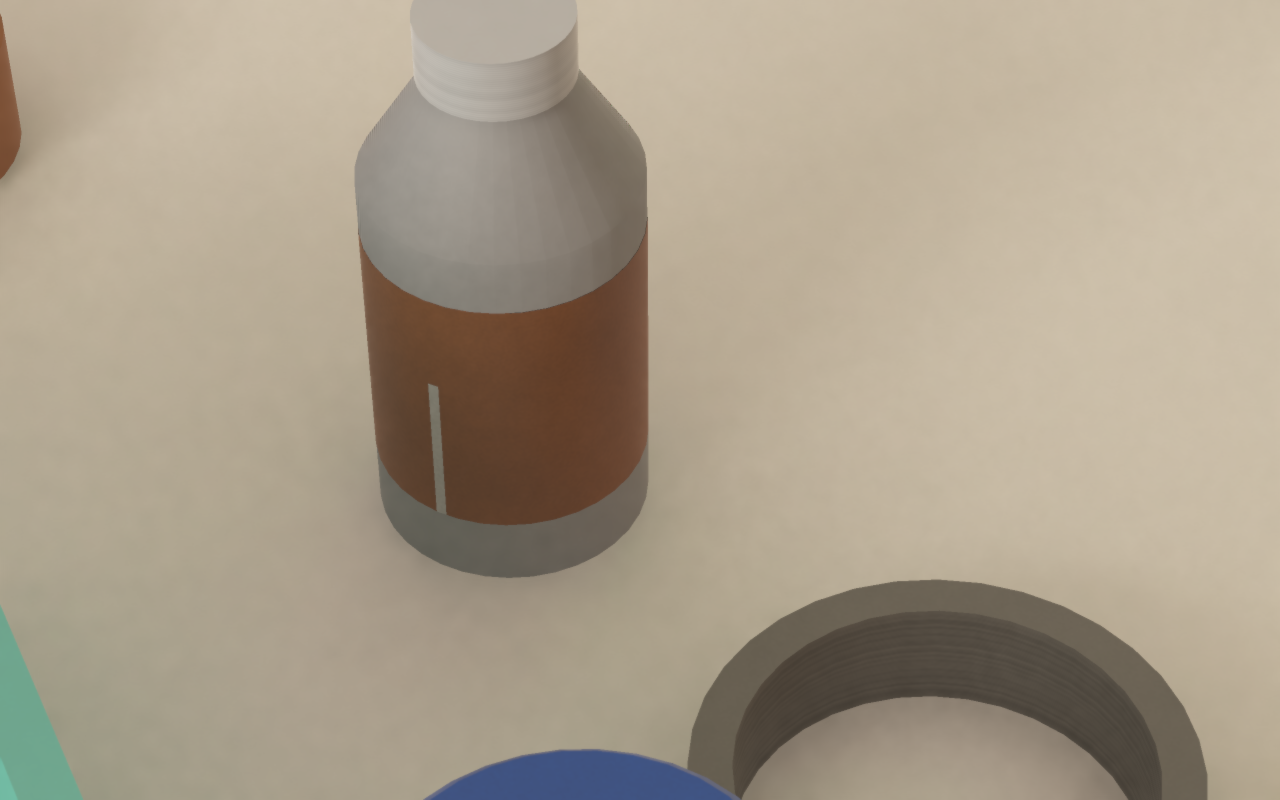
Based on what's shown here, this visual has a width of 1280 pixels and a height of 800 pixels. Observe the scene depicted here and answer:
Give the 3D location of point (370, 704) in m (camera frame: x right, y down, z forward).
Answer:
(-0.051, 0.058, 0.623)

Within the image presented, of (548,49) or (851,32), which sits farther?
(851,32)

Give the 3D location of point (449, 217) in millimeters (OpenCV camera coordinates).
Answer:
(-34, -33, 590)

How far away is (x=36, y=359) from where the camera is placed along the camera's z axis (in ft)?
2.275

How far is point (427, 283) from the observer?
1.960 feet

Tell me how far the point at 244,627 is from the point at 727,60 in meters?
0.204

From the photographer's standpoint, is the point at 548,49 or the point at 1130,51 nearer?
the point at 548,49

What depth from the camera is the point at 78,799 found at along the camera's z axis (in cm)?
45.2

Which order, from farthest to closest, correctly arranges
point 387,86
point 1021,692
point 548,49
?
point 387,86, point 1021,692, point 548,49

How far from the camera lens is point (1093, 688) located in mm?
602

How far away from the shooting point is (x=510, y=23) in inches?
22.93

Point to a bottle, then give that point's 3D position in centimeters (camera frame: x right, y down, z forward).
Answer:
(505,294), at (-2.4, -1.9, 59.5)

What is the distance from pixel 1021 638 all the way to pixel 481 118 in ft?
0.455

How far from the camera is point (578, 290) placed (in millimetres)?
600

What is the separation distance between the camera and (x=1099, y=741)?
0.608 m

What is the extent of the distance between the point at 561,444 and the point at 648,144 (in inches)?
5.45

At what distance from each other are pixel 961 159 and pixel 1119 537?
4.76 inches

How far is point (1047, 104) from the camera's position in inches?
29.69
